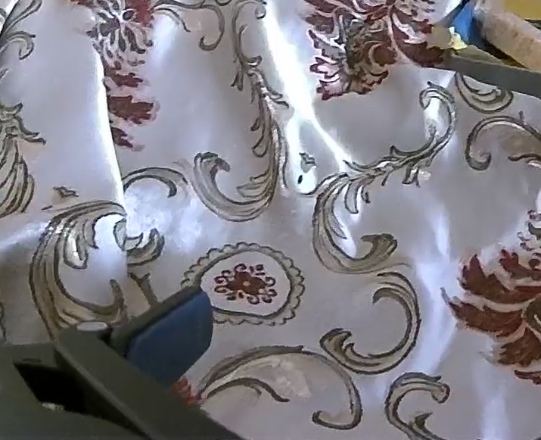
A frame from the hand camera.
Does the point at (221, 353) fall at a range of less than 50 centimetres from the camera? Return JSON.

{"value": true}

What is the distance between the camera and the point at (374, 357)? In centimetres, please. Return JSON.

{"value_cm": 27.3}

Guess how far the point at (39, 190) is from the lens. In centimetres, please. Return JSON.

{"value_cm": 25.7}

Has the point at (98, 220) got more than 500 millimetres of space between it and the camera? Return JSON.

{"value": false}

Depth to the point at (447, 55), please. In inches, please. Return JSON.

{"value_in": 16.9}

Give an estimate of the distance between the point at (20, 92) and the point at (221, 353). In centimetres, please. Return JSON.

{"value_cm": 18.8}

